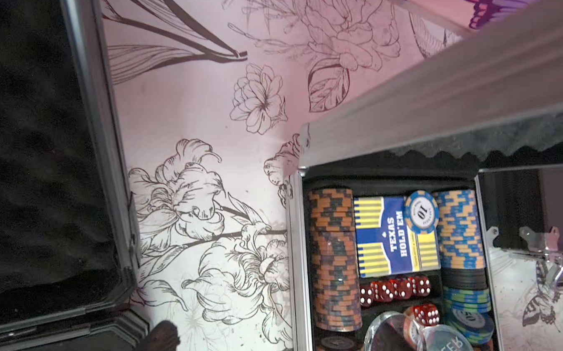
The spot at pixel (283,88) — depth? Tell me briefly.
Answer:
The spot at pixel (283,88) is at a depth of 27.5 cm.
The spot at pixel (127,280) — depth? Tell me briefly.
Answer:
The spot at pixel (127,280) is at a depth of 15.1 cm.
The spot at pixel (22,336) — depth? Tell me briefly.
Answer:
The spot at pixel (22,336) is at a depth of 14.1 cm.
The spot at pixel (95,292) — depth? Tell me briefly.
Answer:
The spot at pixel (95,292) is at a depth of 15.1 cm.
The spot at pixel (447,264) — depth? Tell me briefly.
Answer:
The spot at pixel (447,264) is at a depth of 27.2 cm.
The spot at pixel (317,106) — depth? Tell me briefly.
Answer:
The spot at pixel (317,106) is at a depth of 28.4 cm.
